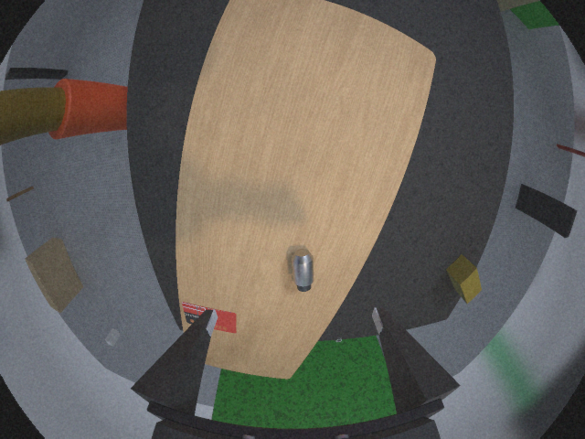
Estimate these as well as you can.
Question: Any idea how far the card near column 222, row 323 is from point column 262, row 119? Tell me briefly.
Answer: It's about 28.5 centimetres.

Question: Any idea how far the block near column 464, row 278 is from the plug near column 303, row 269? Tell me briefly.
Answer: It's about 24.1 centimetres.

Question: Any idea how far point column 144, row 249 is from point column 464, row 86? Tell me briefly.
Answer: It's about 167.3 centimetres.

Question: Any idea how far point column 135, row 319 is from point column 295, row 230? Tell me briefly.
Answer: It's about 234.9 centimetres.

Question: Any idea how far point column 265, row 81 is from point column 347, row 307? Tell me briefly.
Answer: It's about 29.5 centimetres.

Question: Please tell me the depth of the block near column 464, row 278 as seen from the camera. Tell me briefly.
Answer: It's roughly 21.6 centimetres from the lens.

Question: From the camera's point of view, is the plug near column 303, row 269 or the card near column 222, row 323 farther away? Tell me briefly.
Answer: the card

